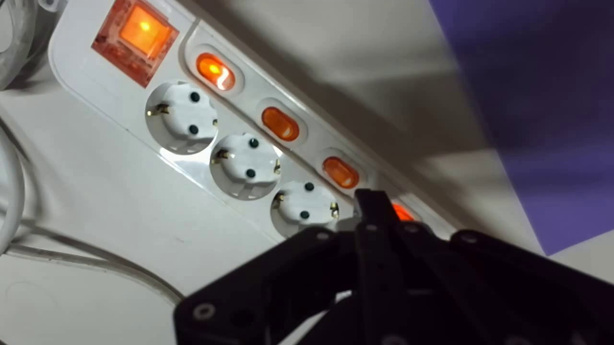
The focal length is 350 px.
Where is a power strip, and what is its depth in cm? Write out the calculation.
Location: (193, 118)
Endpoints: (202, 188), (289, 82)
Size in pixels = √((289 - 202)² + (188 - 82)²) = 137 px
Real size ≈ 7.7 cm
Distance from the camera = focal length × real size / size in pixels = 350 × 7.7 / 137 = 19.7 cm
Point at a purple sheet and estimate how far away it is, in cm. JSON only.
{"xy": [534, 46], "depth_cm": 19.6}
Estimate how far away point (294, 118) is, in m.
0.19
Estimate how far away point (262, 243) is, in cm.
25.6
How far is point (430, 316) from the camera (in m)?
0.09
